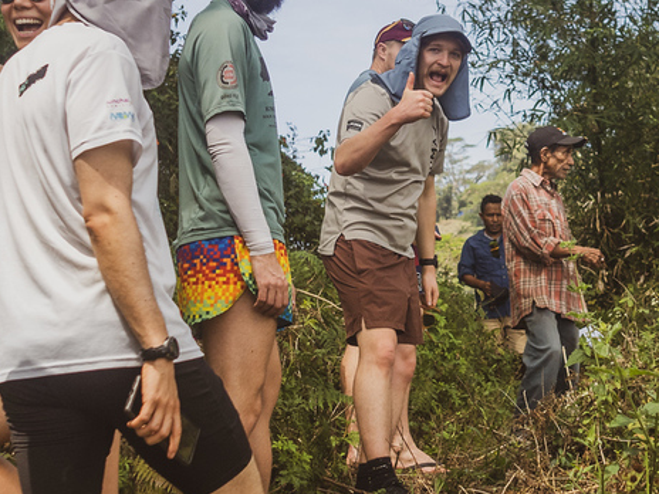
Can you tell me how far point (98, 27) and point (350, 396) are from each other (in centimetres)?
230

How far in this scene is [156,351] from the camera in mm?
1772

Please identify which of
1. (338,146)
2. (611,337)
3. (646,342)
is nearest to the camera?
(611,337)

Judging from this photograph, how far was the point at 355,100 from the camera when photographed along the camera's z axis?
3812mm

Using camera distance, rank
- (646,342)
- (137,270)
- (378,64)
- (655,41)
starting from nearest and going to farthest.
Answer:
(137,270) → (646,342) → (378,64) → (655,41)

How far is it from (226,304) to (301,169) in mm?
6517

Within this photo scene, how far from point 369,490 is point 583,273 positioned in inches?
152

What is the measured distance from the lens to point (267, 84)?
2.88m

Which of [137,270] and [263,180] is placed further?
[263,180]

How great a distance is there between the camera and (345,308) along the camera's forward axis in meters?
3.78

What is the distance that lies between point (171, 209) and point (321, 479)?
3525mm

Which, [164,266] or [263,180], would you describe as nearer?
[164,266]

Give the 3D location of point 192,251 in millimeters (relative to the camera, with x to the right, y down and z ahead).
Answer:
(-411, 15, 2755)

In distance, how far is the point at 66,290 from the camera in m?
1.79

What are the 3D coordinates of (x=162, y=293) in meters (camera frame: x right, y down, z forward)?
(-0.34, 0.09, 1.89)

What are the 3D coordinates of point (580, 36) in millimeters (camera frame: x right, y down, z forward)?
(1922, -1615, 6862)

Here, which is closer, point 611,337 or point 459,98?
point 611,337

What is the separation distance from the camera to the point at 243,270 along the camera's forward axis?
271 centimetres

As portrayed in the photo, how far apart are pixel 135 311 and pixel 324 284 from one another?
3862 millimetres

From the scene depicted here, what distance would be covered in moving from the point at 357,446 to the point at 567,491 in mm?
1284

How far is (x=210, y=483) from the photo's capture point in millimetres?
1891

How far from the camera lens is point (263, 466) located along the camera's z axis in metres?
3.02

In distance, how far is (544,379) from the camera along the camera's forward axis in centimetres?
509
